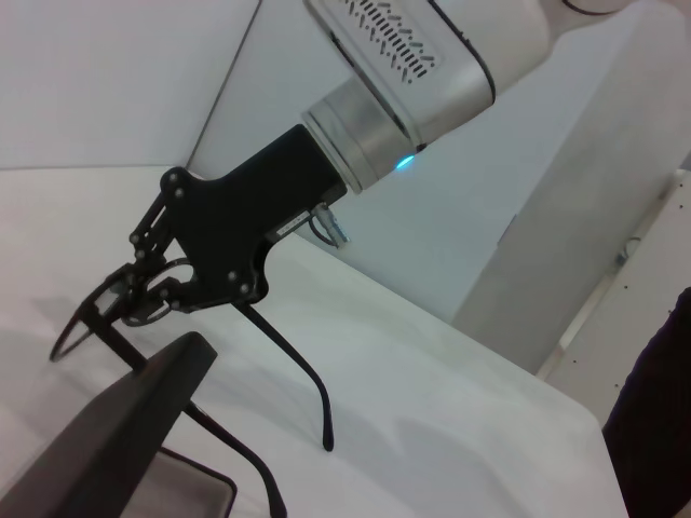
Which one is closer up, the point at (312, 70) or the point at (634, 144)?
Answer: The point at (312, 70) is closer.
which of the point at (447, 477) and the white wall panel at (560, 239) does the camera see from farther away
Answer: It would be the white wall panel at (560, 239).
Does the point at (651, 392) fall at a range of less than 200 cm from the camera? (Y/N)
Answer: Y
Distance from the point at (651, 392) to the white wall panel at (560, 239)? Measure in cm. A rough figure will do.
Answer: Just about 64 cm.
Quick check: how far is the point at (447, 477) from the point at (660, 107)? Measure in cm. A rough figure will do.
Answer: The distance is about 148 cm.
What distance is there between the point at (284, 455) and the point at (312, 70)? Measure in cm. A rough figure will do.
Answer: Somewhere around 54 cm.
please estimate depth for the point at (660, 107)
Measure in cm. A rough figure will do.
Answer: Maybe 165 cm.
